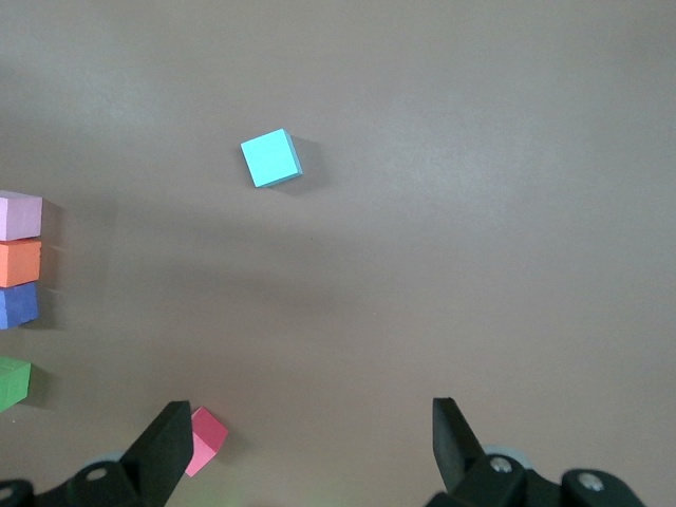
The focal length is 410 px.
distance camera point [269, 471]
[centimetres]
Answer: Point [269, 471] sits about 66.4 centimetres away.
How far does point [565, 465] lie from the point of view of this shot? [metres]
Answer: 0.635 metres, roughly.
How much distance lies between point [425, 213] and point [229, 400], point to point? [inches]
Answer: Looks like 16.6 inches.
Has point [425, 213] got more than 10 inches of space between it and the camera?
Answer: yep
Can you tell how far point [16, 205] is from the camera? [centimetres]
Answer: The camera is 57.1 centimetres from point [16, 205].
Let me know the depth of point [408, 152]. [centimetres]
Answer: That's 57.5 centimetres.
